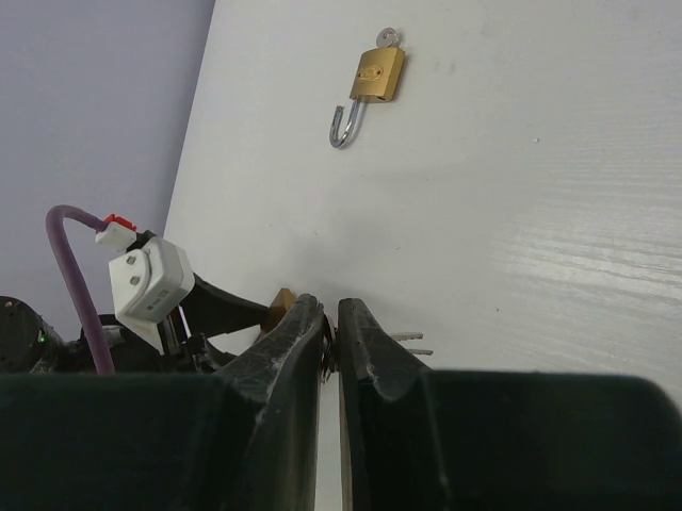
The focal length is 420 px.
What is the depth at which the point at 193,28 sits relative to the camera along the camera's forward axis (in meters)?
0.805

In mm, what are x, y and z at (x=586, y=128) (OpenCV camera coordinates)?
(128, -64, 214)

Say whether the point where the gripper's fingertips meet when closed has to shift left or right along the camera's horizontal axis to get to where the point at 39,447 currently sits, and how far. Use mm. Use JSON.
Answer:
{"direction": "left", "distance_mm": 19}

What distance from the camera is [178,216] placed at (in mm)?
741

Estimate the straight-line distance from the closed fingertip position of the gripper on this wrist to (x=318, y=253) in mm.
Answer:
234

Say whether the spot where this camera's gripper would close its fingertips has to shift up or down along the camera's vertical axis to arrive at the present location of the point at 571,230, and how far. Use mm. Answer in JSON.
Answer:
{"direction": "up", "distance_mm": 30}

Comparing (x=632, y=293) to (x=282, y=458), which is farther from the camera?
(x=632, y=293)

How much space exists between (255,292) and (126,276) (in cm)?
20.5

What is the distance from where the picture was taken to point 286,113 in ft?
1.583

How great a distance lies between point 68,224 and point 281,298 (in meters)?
0.540

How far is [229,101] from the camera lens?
63.8 centimetres

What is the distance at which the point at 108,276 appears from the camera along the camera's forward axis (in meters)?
0.778

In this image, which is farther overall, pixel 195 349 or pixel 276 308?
pixel 276 308

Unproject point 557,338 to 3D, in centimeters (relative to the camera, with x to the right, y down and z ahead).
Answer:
(10.9, 4.3, 20.7)

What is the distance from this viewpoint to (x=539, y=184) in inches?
8.99

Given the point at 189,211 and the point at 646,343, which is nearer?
the point at 646,343

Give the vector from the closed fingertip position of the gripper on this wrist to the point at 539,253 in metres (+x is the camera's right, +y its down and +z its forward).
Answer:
(0.110, -0.018, 0.072)

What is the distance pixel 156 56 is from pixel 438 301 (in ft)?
2.493

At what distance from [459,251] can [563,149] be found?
3.18 inches

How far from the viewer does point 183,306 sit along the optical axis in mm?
362

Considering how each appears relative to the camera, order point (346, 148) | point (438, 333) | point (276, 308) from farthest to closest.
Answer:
point (276, 308) → point (346, 148) → point (438, 333)

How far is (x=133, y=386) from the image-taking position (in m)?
0.033

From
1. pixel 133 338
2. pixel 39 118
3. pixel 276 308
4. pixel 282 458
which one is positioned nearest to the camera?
pixel 282 458

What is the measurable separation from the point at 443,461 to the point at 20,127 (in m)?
0.850

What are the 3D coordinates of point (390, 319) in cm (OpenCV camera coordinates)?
(3.7, 4.8, 29.7)

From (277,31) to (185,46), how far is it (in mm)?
356

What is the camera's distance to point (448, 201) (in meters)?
0.276
